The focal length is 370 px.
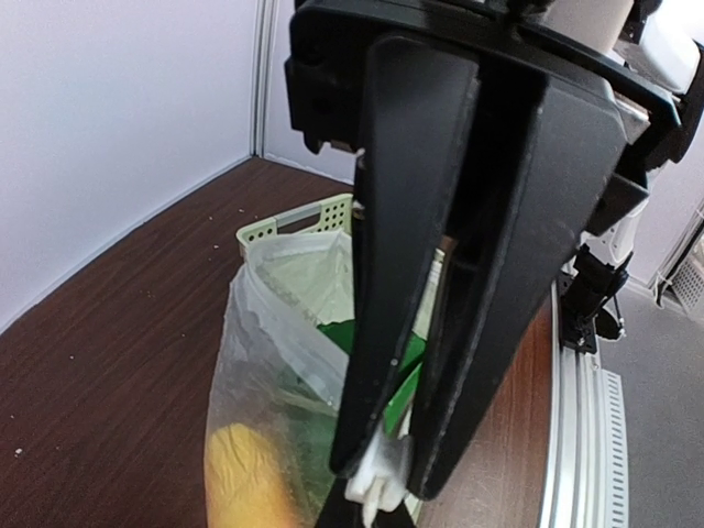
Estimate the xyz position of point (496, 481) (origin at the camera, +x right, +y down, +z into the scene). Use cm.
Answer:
(14.5, 22.0, 33.7)

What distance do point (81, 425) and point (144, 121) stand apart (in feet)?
1.586

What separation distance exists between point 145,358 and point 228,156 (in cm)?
54.7

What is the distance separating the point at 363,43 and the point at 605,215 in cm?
8.0

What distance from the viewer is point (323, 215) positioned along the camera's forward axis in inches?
21.72

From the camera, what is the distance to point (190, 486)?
28.6 centimetres

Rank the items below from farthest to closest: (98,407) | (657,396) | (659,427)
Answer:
(657,396) → (659,427) → (98,407)

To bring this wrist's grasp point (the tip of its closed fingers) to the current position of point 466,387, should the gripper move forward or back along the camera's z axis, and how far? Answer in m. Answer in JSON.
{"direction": "back", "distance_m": 0.037}

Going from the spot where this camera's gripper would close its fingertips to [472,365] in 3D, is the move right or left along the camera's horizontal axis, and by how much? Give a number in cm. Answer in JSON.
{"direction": "right", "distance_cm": 1.7}

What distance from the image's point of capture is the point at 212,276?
19.94 inches

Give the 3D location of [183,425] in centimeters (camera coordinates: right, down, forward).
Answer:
(-18.5, 15.5, 33.3)

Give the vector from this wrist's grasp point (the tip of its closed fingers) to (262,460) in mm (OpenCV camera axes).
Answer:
(-48, 34, 62)

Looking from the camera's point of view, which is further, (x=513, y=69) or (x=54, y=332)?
(x=54, y=332)

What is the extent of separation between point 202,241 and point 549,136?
1.926 ft

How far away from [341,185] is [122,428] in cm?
61.7

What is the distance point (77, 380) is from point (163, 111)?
1.529 ft

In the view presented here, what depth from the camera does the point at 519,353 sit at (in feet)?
1.587

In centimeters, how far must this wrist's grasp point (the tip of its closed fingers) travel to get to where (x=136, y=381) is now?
37.4

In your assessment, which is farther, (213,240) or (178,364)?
(213,240)

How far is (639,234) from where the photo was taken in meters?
0.642

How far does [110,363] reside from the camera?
365 mm

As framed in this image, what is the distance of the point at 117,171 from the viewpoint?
1.653 ft

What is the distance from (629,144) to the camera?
0.075 m

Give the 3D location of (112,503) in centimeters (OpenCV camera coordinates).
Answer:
(-23.6, 21.6, 25.0)

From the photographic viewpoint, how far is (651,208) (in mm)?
605

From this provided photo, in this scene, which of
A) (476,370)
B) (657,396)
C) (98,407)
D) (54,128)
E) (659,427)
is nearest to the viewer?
(476,370)

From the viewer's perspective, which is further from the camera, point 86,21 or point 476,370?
point 86,21
